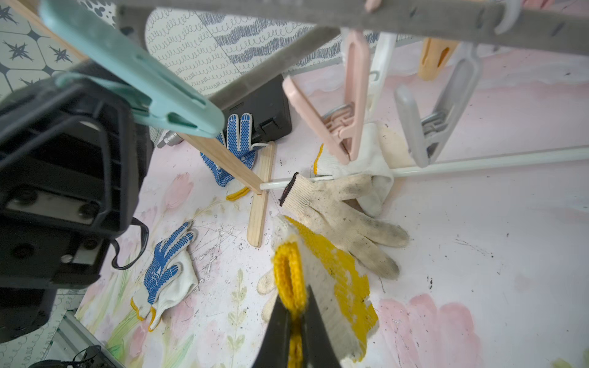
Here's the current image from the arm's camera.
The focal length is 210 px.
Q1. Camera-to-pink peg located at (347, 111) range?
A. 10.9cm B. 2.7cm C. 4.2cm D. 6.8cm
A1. A

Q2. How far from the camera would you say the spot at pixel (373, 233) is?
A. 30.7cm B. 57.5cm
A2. A

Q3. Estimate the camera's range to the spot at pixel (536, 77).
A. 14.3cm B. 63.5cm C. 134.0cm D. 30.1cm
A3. D

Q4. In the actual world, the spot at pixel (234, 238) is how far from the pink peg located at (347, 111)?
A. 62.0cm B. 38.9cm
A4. B

